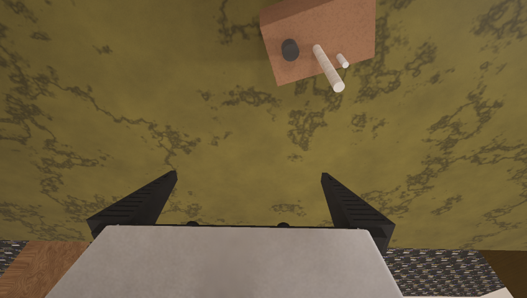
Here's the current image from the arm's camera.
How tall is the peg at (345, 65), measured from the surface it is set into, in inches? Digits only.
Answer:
0.7
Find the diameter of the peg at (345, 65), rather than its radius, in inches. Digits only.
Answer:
0.2
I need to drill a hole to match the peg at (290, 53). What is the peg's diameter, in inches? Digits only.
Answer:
0.5
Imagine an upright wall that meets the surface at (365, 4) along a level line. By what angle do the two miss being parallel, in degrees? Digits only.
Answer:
90
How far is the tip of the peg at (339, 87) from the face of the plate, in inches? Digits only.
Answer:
2.5
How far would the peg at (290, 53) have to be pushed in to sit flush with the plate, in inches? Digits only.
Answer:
0.5
